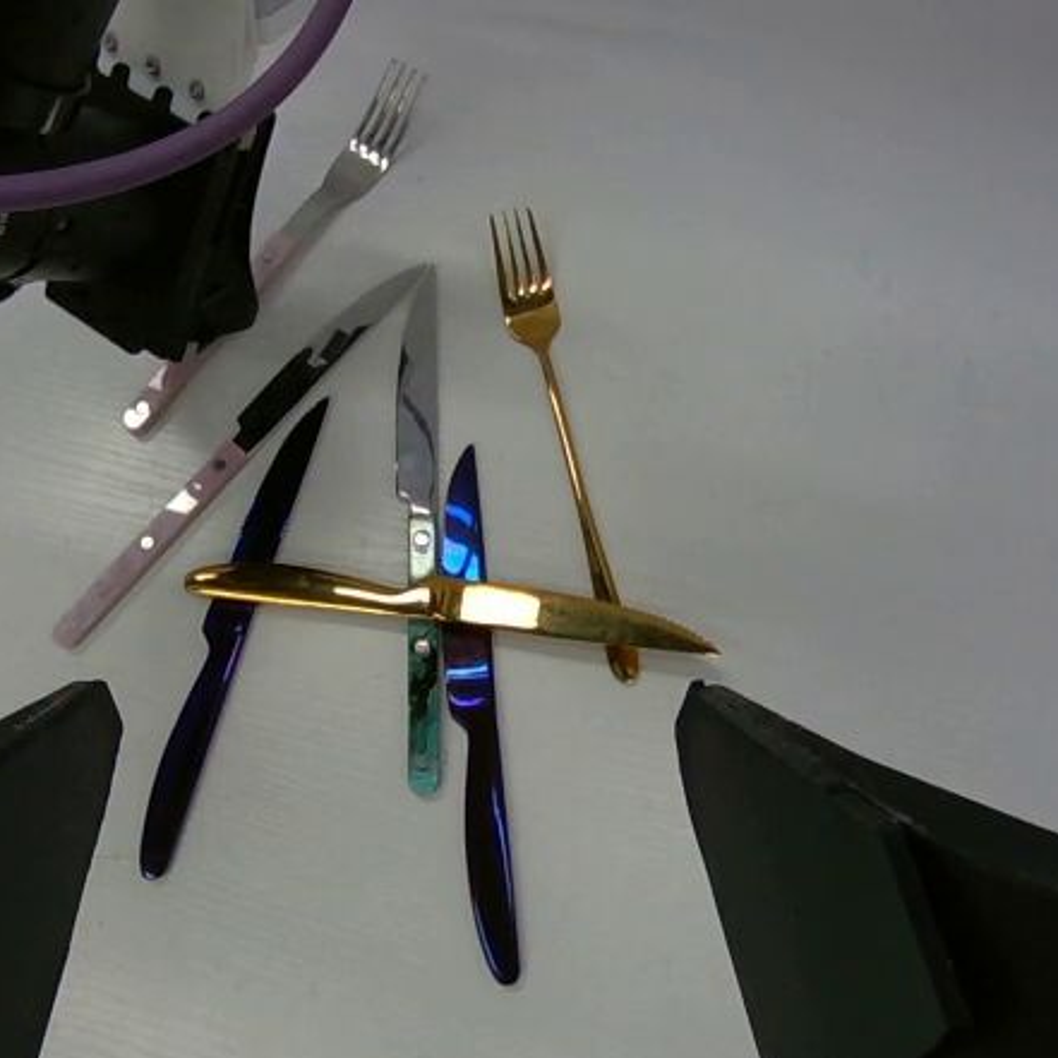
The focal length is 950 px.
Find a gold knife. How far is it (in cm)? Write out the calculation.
Location: (454, 600)
Edge pixels: (192, 571), (690, 629)
Span in pixels = √((690 - 192)² + (629 - 571)²) = 501 px
Real span ≈ 20.3 cm
Distance = focal length · real span / span in pixels = 950 · 20.3 / 501 = 38.5 cm
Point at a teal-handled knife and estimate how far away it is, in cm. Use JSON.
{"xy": [416, 469], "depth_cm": 40.5}
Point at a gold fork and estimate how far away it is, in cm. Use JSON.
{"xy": [529, 298], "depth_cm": 41.8}
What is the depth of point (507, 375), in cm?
41.2
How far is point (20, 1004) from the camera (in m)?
0.113
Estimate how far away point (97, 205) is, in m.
0.288
